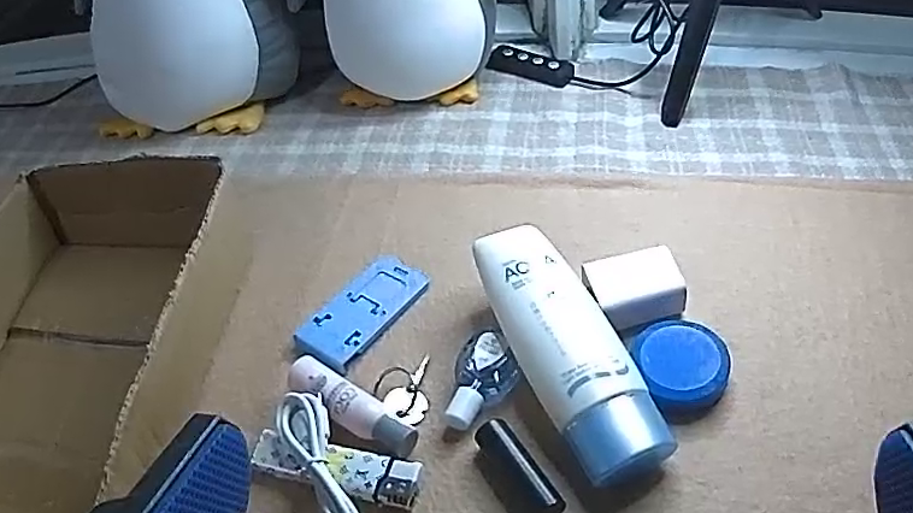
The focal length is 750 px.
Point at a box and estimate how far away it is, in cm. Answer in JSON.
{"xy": [57, 363], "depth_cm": 34.9}
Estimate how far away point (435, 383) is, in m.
0.354
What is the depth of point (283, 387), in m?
0.350
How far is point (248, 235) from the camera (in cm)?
41.6
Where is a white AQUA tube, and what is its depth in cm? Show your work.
Location: (578, 369)
Edge pixels: (526, 380), (611, 327)
Size in the image = √((611 - 526)² + (380 - 327)²) = 100 px
True size ≈ 4.5 cm
Depth = focal length · true size / size in the image = 750 · 4.5 / 100 = 33.8 cm
